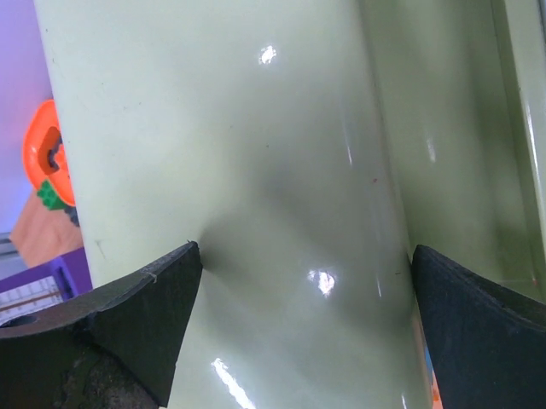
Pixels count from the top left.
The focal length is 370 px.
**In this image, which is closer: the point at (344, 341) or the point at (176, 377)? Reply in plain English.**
Looks like the point at (344, 341).

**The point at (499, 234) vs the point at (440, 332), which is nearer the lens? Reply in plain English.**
It looks like the point at (440, 332) is nearer.

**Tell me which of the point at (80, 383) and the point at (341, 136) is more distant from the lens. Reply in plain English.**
The more distant is the point at (341, 136).

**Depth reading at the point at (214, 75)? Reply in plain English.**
Maybe 14.6 centimeters.

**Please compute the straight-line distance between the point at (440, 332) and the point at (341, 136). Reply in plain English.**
Just about 7.3 centimeters.

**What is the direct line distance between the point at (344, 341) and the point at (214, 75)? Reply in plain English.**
Roughly 11.1 centimeters in a straight line.

